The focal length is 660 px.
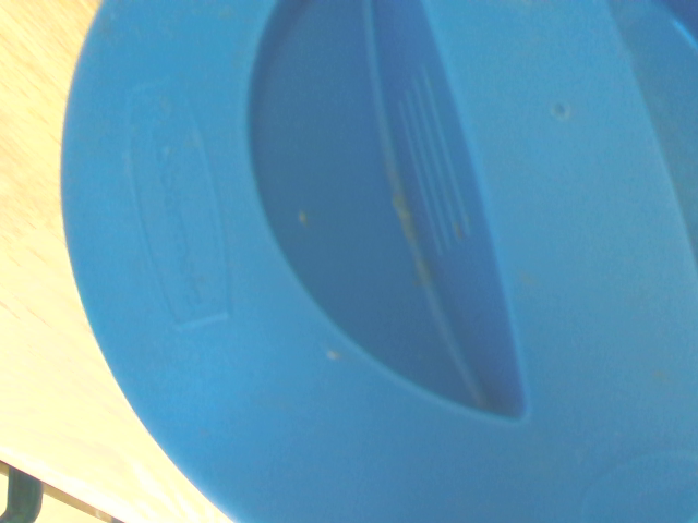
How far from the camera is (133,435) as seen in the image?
420 mm

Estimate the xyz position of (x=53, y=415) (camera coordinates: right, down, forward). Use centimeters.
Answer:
(-17.1, 8.9, 38.7)

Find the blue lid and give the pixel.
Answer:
(327, 271)

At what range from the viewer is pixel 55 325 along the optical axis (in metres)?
0.349

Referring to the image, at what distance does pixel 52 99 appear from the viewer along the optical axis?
27.6 cm

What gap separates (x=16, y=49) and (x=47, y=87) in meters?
0.019

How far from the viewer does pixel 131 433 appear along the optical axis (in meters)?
0.418

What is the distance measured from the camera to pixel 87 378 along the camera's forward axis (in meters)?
0.378

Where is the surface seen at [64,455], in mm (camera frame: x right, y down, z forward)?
(-174, 119, 410)

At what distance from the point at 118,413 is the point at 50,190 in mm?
162

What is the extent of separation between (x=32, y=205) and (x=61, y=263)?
0.035m

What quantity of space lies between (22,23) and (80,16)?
0.021 m

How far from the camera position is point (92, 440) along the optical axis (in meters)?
0.410

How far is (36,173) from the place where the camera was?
0.965 feet

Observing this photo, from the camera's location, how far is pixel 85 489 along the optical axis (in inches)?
17.17
